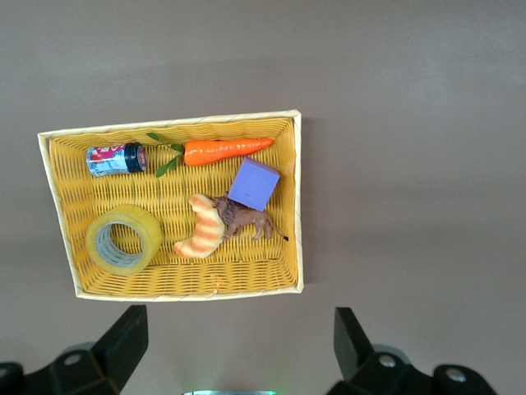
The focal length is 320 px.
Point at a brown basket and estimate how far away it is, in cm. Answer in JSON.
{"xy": [245, 267], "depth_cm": 56.9}
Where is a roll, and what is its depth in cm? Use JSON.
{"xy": [112, 259], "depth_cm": 54.0}
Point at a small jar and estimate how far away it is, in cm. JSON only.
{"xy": [125, 158], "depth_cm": 48.6}
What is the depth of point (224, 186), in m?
0.548
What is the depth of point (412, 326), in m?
0.610
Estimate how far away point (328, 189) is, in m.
0.549
